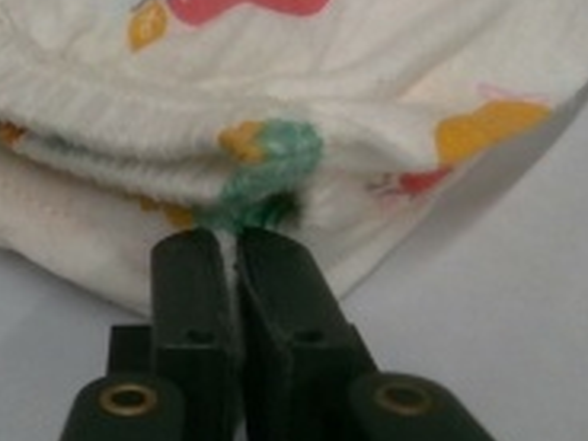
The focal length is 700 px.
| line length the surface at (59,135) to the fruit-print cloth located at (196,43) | 29 mm |
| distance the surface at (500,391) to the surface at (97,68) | 80 mm |
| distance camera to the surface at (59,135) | 92 mm |
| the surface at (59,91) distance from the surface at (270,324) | 45 mm |
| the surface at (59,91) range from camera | 94 mm |
